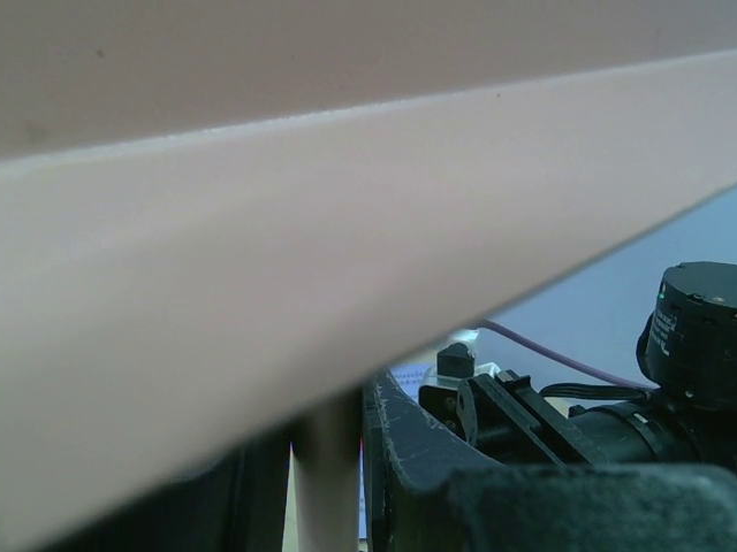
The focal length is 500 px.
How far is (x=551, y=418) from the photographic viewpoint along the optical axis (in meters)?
0.23

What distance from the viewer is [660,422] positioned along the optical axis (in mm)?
242

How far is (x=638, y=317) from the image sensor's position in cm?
62.5

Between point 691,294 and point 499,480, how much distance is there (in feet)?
0.77

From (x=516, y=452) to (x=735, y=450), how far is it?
0.363ft

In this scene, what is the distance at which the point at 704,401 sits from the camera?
0.766 ft

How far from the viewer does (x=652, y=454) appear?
0.23 meters

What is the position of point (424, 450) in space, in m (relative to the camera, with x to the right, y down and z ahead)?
(0.009, 0.028, 0.079)

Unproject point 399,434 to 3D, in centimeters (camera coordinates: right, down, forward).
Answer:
(0.5, 2.7, 8.4)

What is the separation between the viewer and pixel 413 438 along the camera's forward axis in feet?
0.27

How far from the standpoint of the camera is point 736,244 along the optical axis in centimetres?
54.8

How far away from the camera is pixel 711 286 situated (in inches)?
9.10

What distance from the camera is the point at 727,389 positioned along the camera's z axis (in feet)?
0.75

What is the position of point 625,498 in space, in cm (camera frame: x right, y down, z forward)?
(1.8, 1.5, 3.4)

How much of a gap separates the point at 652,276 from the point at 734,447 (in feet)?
1.33
